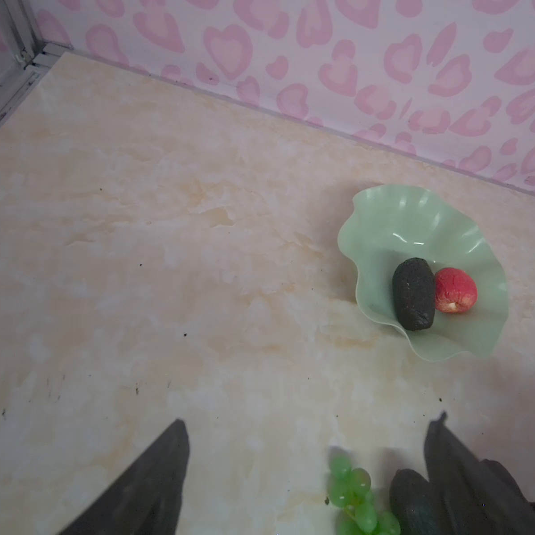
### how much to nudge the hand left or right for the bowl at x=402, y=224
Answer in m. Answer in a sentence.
For the fingers to line up with the bowl at x=402, y=224, the hand should shift 0.145 meters to the right.

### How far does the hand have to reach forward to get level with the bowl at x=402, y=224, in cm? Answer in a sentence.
To be level with the bowl at x=402, y=224, the gripper must still advance 34.6 centimeters.

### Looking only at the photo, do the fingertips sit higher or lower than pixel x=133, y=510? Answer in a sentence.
The fingertips are higher in the photo.

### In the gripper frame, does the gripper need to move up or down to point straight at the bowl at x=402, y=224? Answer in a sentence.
In the tool frame, the vertical direction toward the bowl at x=402, y=224 is down.

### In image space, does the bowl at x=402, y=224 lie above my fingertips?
Yes.

